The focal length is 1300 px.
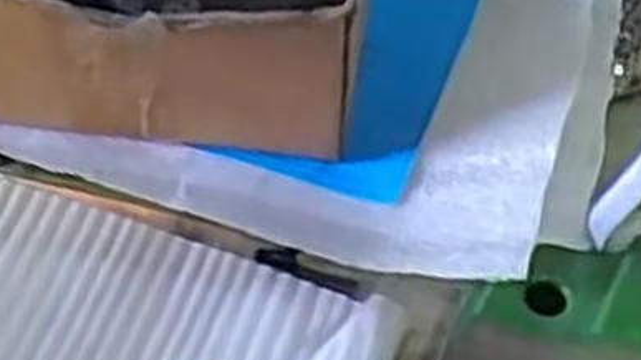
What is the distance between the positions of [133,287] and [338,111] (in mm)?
91

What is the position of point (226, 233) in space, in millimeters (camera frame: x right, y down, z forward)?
(-32, 18, 444)

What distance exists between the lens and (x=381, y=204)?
1.452 ft

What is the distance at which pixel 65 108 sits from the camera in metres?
0.449

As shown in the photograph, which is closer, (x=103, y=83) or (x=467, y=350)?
(x=467, y=350)

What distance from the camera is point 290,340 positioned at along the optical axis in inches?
16.49

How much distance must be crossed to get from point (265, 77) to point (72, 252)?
90mm

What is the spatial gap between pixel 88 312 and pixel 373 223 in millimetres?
98

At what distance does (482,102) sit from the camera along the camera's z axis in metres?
0.460

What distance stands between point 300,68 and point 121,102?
6.7cm

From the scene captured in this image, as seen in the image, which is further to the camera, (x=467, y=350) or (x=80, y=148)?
(x=80, y=148)

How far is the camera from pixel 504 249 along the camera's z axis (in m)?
0.414

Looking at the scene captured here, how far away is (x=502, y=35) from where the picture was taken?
478 mm

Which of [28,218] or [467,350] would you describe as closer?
[467,350]

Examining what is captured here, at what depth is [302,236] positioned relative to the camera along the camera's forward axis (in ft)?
1.442

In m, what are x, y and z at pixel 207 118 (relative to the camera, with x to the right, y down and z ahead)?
(-0.039, -0.021, 0.450)

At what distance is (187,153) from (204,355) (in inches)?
3.10

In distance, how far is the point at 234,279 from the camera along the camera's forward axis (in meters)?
0.435

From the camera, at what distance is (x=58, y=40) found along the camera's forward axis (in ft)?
1.399

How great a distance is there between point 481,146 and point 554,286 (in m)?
0.058

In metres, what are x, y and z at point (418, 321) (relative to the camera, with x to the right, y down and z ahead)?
(0.031, 0.045, 0.429)
